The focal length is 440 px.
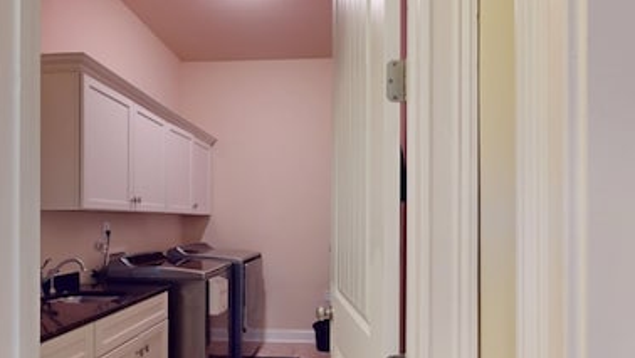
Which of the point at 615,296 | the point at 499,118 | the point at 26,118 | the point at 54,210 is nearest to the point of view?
the point at 615,296

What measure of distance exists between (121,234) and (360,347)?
2.63 meters

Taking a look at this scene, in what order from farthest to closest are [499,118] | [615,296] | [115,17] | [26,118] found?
[115,17] > [26,118] > [499,118] > [615,296]

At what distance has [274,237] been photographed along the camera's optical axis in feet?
14.7

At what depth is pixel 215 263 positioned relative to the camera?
3330mm

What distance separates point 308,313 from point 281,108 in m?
2.09

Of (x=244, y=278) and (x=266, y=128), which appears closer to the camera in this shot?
(x=244, y=278)

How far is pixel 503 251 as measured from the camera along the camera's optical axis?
0.69m

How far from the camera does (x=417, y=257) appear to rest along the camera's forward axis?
751 mm

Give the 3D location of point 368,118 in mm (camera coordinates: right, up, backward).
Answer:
(113, 131, -1009)

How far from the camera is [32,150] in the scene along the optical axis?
0.90 meters

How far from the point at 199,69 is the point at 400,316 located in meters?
4.27

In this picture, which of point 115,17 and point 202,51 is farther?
point 202,51

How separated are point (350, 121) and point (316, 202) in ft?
10.6

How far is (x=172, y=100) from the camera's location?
14.2ft

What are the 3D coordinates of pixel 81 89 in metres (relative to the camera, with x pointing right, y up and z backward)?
(-1.16, 0.43, -2.22)

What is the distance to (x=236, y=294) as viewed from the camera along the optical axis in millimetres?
3338

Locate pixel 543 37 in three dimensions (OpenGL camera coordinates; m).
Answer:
(0.27, 0.17, -0.56)

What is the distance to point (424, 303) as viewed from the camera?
0.74 metres

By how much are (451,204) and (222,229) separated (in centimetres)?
401

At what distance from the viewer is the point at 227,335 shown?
10.4 feet

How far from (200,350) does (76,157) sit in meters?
1.35

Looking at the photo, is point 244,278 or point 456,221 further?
point 244,278
